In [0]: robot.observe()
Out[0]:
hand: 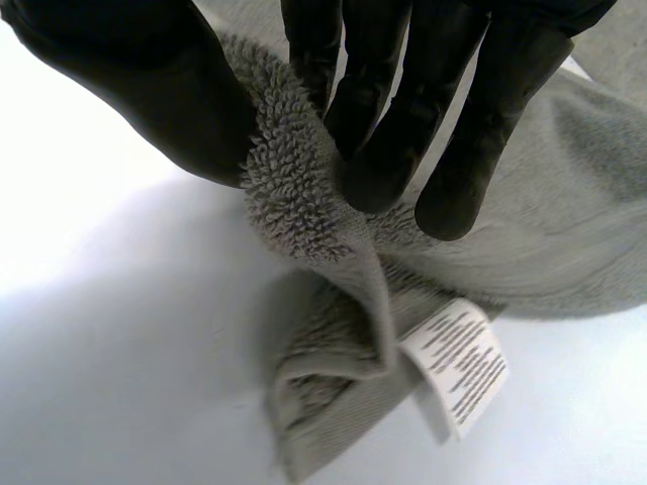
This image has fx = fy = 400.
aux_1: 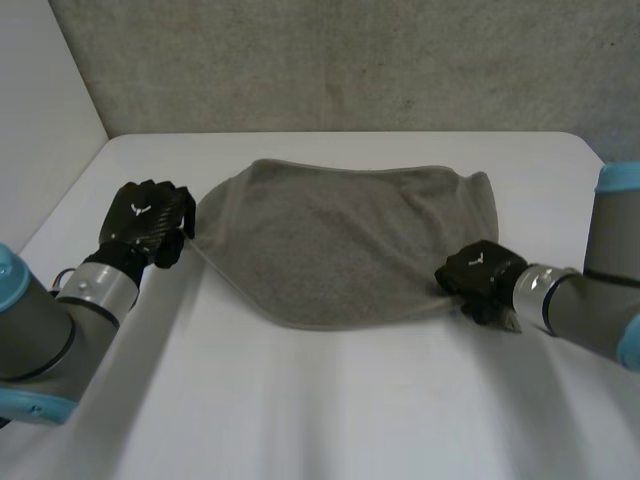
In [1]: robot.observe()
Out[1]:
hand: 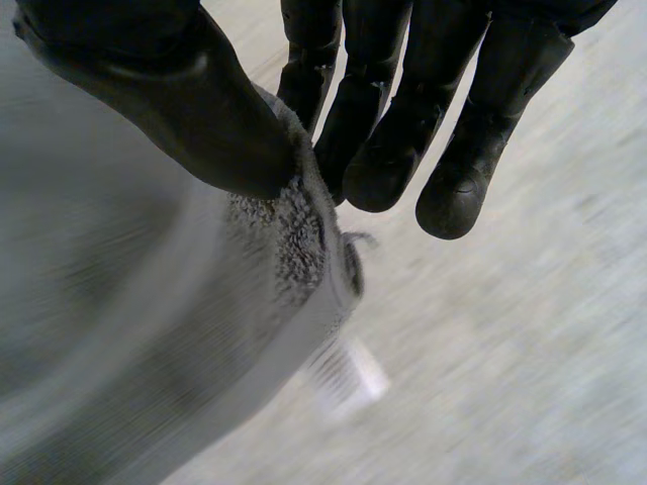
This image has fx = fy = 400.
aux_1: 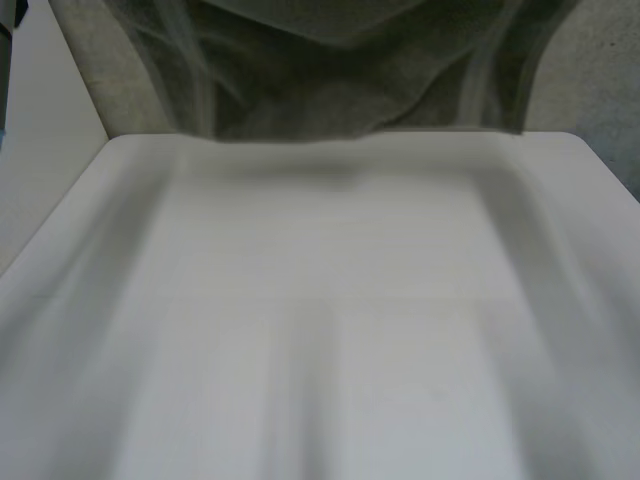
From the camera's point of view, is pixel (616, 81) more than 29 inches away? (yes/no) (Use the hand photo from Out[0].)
no
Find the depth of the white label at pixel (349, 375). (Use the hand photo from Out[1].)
21.0 inches
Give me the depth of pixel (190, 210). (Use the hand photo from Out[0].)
6.1 inches
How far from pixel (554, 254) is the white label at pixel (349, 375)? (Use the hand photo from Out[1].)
12.8 inches
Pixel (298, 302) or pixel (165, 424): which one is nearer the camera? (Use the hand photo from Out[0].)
pixel (165, 424)
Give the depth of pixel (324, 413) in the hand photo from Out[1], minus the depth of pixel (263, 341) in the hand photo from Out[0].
15.1 inches
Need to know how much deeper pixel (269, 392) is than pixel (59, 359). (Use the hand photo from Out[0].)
0.8 inches
